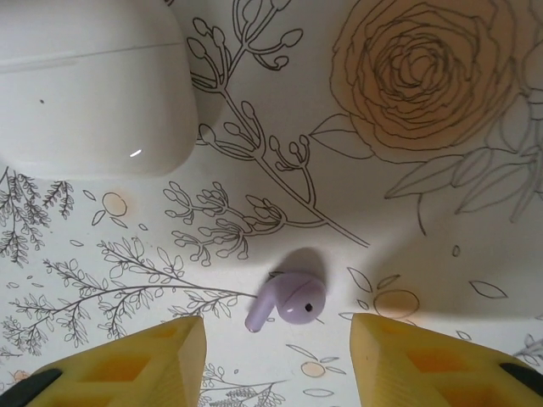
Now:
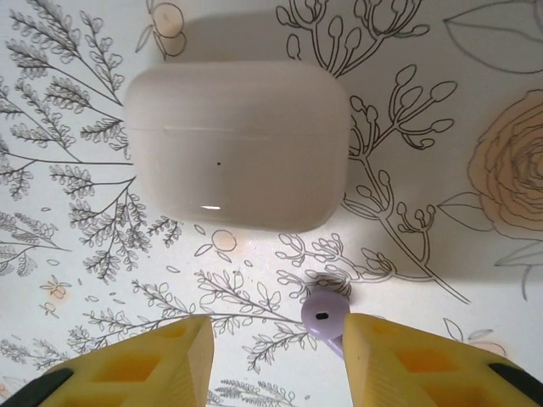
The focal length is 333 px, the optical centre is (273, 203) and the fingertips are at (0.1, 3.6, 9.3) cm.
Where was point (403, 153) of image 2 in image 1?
[260, 78]
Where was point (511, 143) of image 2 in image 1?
[367, 49]
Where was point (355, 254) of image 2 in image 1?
[242, 203]
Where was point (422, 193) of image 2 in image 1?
[291, 122]
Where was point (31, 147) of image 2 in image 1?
out of view
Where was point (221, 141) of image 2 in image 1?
[37, 72]
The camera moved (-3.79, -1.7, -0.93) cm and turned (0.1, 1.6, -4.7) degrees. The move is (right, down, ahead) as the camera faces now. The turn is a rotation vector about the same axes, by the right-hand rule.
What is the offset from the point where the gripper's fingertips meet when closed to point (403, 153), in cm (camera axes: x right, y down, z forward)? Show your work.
Match in image 1: (260, 78)
Lens distortion: small
Without the rotation = (260, 78) rotated by (-0.1, -1.6, 4.7) degrees = (261, 78)
Shift in x = 261 - 403 = -142 px
Pixels from centre = 261 - 273 = -12 px
Depth = (focal length * move right - pixels from centre * move ahead) / shift = (333 * (-3.79) - (-12) * (-0.93)) / (-142) = (-1262.07 - 11.16) / (-142) = -1273.23 / (-142) = 9.0 cm
Right of the camera = (x - centre x) * depth / focal length = (403 - 273) * 9.0 / 333 = 3.5 cm
Down from the camera = (y - centre y) * depth / focal length = (153 - 203) * 9.0 / 333 = -1.4 cm
From the fingertips = (right, down, depth) - fingertips = (3.5, -1.4, 9.0) - (0.1, 3.6, 9.3) = (3.4, -5.0, -0.3) cm
Between the fingers? no
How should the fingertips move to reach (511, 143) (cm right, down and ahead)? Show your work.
Match in image 1: (367, 49)
Lens distortion: small
Without the rotation = (367, 49) rotated by (-0.1, -1.6, 4.7) degrees = (369, 59)
Shift in x = 369 - 511 = -142 px
Pixels from centre = 369 - 273 = 96 px
Depth = (focal length * move right - pixels from centre * move ahead) / shift = (333 * (-3.79) - 96 * (-0.93)) / (-142) = (-1262.07 - (-89.28)) / (-142) = -1172.79 / (-142) = 8.3 cm
Right of the camera = (x - centre x) * depth / focal length = (511 - 273) * 8.3 / 333 = 5.9 cm
Down from the camera = (y - centre y) * depth / focal length = (143 - 203) * 8.3 / 333 = -1.5 cm
From the fingertips = (right, down, depth) - fingertips = (5.9, -1.5, 8.3) - (0.1, 3.6, 9.3) = (5.8, -5.1, -1.0) cm
Between the fingers? no
